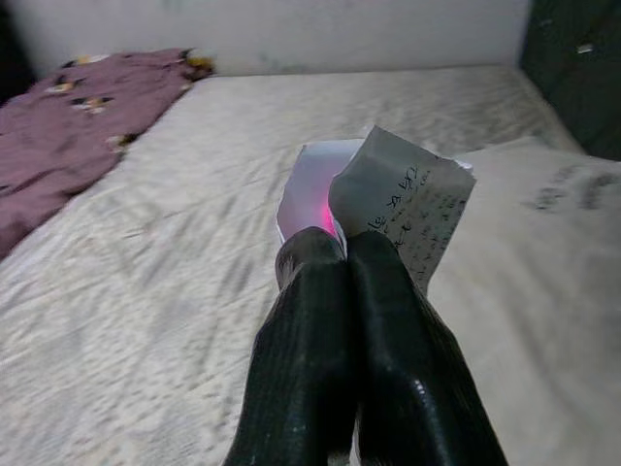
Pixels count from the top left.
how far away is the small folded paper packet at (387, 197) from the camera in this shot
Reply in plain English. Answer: Its depth is about 11.7 cm.
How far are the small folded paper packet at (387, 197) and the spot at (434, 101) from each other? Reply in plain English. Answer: About 104.0 cm, straight-line.
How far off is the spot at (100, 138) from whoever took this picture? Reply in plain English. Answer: Around 105.1 cm.
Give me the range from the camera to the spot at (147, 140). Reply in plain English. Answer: Approximately 105.8 cm.
